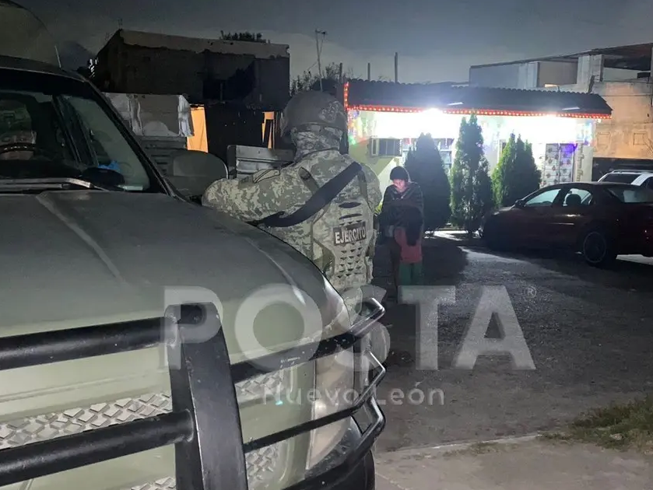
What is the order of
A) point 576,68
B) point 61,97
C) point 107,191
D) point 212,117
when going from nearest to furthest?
point 107,191
point 61,97
point 212,117
point 576,68

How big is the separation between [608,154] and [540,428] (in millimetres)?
28382

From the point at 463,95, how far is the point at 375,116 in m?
3.38

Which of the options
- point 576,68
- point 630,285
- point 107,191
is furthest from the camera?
point 576,68

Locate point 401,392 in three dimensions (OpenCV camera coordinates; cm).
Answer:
(56, 111, 569)

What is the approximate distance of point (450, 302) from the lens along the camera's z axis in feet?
30.1

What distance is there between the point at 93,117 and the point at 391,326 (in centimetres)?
473

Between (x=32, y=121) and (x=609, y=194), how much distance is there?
11.2 metres

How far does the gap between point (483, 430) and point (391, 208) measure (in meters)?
4.22

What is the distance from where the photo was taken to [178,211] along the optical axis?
288 centimetres

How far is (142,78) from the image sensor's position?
61.4ft

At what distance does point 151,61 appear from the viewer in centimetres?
1877

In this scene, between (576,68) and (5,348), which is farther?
(576,68)

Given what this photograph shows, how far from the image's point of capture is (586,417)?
5.00 metres

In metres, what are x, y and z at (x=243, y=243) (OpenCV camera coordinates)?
(-0.28, -0.01, 2.54)

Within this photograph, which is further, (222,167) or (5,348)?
(222,167)

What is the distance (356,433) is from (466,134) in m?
16.7

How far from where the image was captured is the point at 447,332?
760 cm

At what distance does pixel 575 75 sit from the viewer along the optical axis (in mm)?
33555

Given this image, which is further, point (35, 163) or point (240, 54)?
point (240, 54)

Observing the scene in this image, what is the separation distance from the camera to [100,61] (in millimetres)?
21604

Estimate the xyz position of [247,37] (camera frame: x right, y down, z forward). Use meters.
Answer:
(-4.88, -12.78, 47.40)

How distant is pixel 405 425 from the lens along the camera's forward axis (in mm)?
4996
